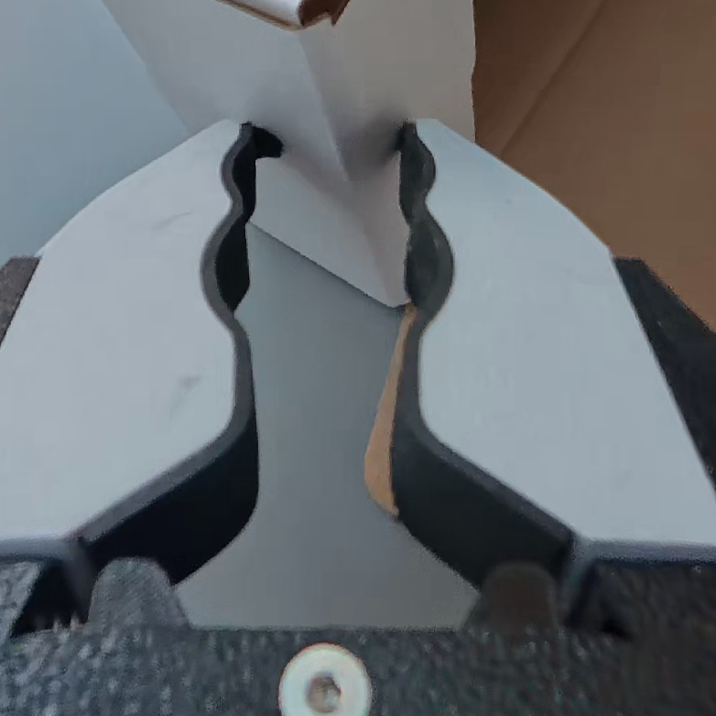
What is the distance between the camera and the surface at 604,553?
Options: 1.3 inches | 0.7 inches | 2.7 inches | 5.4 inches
2.7 inches
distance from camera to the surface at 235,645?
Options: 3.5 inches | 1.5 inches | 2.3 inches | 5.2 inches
2.3 inches
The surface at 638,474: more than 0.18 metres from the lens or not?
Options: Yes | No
No
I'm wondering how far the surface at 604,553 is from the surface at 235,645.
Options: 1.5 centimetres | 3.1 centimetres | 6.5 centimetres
3.1 centimetres
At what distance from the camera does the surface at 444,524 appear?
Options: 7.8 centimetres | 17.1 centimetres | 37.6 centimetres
7.8 centimetres
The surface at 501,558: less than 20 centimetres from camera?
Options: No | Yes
Yes
